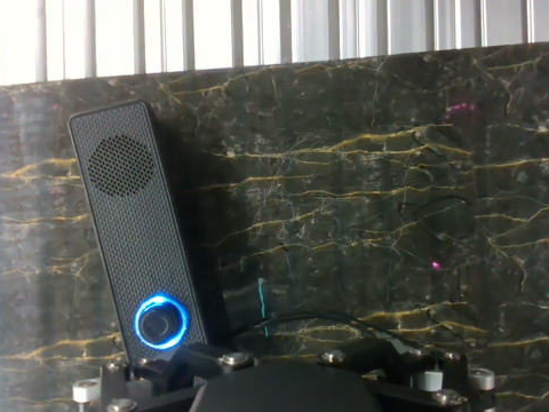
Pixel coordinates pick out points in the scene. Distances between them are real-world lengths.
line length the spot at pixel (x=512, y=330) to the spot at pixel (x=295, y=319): 17.2 cm.
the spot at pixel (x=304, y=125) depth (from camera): 41.7 cm.
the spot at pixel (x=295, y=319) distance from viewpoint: 41.5 cm.
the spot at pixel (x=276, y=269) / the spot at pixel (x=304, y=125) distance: 11.9 cm.
